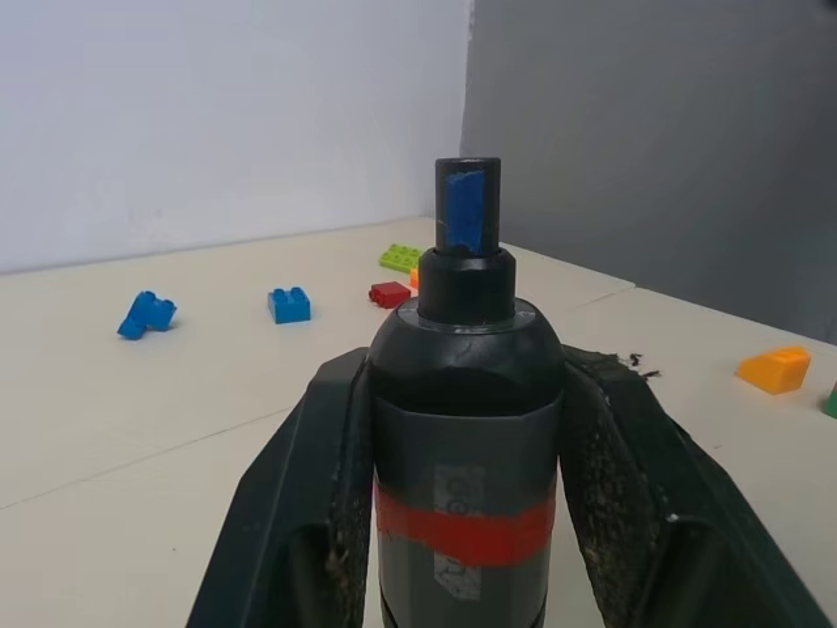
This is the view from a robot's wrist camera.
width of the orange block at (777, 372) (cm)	3.2
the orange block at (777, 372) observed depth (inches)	15.1
